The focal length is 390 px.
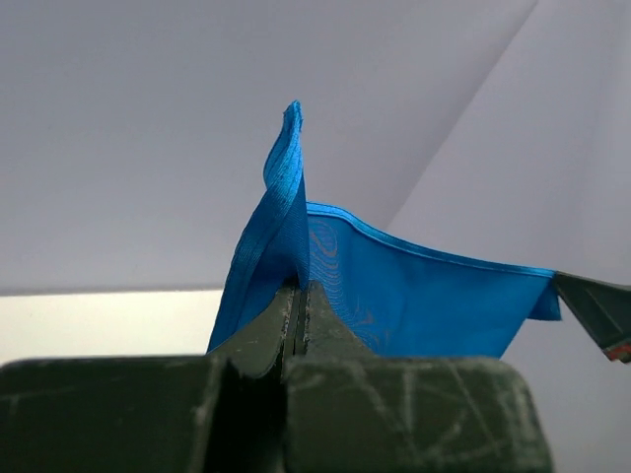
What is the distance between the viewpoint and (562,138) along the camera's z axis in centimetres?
75.8

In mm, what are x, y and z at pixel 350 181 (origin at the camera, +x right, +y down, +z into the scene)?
(78, -146, 937)

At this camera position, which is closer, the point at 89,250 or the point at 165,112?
the point at 165,112

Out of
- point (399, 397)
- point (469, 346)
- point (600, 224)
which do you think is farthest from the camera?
point (600, 224)

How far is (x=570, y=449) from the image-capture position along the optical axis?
30.09 inches

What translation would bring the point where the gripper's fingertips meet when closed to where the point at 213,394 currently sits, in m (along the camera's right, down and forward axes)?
(-0.004, -0.002, -0.114)

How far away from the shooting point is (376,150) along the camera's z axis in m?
0.90

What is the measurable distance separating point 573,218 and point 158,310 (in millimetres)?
865

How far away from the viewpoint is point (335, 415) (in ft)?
0.10

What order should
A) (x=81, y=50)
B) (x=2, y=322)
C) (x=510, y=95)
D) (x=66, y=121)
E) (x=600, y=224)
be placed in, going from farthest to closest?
(x=510, y=95)
(x=600, y=224)
(x=2, y=322)
(x=66, y=121)
(x=81, y=50)

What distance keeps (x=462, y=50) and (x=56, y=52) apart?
0.73 metres

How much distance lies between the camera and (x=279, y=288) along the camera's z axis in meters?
0.13

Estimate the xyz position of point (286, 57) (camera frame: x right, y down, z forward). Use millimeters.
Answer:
(-53, -307, 638)

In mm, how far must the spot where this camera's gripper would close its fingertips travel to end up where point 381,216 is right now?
966

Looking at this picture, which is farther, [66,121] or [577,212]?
[577,212]

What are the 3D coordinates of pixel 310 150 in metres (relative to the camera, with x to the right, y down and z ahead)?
(-0.017, -0.193, 0.810)

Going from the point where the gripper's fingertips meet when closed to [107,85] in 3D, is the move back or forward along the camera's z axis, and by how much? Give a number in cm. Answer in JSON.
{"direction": "forward", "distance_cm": 40.1}

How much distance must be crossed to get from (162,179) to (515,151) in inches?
28.82

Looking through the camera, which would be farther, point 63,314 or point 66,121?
point 63,314

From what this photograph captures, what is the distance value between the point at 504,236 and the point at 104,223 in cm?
83.1

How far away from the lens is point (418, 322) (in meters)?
0.31

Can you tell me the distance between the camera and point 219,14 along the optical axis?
543 millimetres

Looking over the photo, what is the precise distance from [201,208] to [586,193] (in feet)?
2.47

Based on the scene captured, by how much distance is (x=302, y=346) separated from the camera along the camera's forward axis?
82mm

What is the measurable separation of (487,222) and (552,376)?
13.90 inches

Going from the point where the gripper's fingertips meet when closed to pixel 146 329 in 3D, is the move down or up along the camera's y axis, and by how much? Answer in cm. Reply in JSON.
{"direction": "down", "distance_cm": 16.0}

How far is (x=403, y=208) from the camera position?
1.10m
